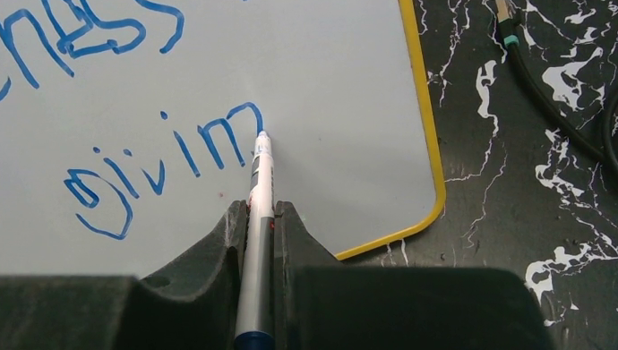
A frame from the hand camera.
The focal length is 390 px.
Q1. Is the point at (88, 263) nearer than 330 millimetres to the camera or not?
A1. yep

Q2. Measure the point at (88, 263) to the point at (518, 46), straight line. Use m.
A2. 0.343 metres

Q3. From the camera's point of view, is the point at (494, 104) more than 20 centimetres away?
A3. yep

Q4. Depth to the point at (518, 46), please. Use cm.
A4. 30.9 centimetres

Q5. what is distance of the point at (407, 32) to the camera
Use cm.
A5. 17.8 centimetres

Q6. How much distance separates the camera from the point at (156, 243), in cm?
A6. 22.6 centimetres

